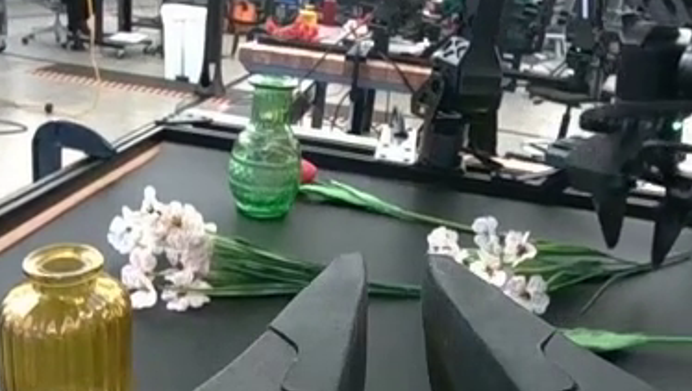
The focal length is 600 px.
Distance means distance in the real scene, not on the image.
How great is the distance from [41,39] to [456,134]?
19.719 ft

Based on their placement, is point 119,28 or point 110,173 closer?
point 110,173

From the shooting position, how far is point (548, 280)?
54.1 centimetres

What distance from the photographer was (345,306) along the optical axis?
8.2cm

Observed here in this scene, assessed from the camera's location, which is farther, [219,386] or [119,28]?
[119,28]

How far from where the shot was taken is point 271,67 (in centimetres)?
193.1

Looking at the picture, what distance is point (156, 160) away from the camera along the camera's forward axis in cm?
74.8

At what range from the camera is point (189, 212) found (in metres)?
0.449

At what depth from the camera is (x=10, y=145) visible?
367.7 centimetres

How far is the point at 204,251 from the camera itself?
46.3cm

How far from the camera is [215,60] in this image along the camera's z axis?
4.784 meters

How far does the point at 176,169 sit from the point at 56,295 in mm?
447

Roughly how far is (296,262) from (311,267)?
0.014 m

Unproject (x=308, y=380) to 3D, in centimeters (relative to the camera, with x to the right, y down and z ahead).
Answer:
(-0.4, 1.9, 6.3)

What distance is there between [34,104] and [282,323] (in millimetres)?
4951

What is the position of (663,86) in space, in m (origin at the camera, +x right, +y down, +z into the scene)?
(0.256, -0.088, 0.480)

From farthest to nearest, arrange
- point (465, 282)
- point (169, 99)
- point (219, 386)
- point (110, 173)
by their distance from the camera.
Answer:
point (169, 99) > point (110, 173) > point (465, 282) > point (219, 386)

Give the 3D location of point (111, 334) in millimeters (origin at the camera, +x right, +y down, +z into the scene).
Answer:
(-116, 69, 297)

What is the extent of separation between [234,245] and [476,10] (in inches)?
15.90

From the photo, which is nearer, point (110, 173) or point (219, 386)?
point (219, 386)

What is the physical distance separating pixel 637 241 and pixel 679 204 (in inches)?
7.59

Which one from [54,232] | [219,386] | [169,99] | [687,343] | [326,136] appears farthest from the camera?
[169,99]

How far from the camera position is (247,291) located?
0.475 meters
